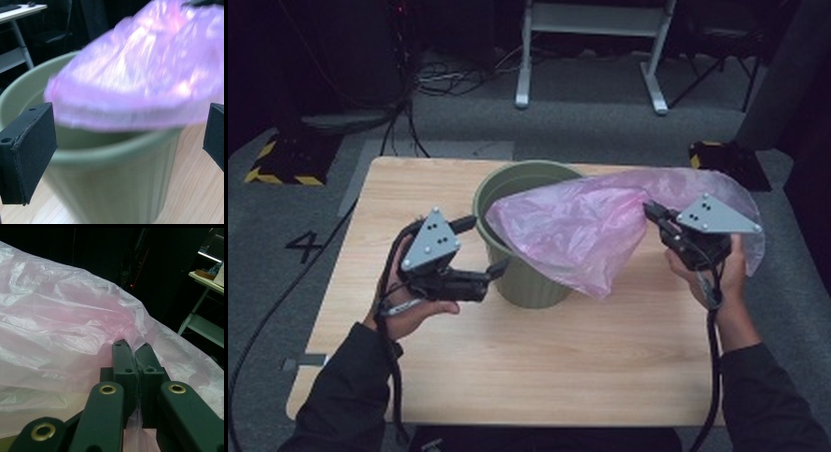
Prompt: From this vantage point, how far off is the bin at (112, 182)?
(A) 10.1 cm (B) 17.5 cm
Response: B

Prompt: From this vantage point, how far off is the surface at (58, 20)?
(A) 213.3 cm (B) 140.5 cm
Response: A

Prompt: From this vantage point, how far off is the surface at (217, 147)?
(A) 17.3 cm (B) 8.8 cm
Response: B

Prompt: From this vantage point, how far off is the surface at (3, 150)?
(A) 0.8 cm (B) 3.1 cm (C) 1.6 cm (D) 6.3 cm
Response: D

Prompt: From this vantage point, how far off is the surface at (105, 161)?
(A) 3.1 cm (B) 6.7 cm (C) 14.7 cm (D) 1.4 cm
Response: C

Prompt: From this vantage point, how far off is the surface at (209, 175)?
(A) 33.2 cm (B) 84.9 cm (C) 53.1 cm (D) 135.8 cm
Response: A

Prompt: distance camera the surface at (58, 23)
(A) 472.6 cm (B) 215.3 cm
Response: B

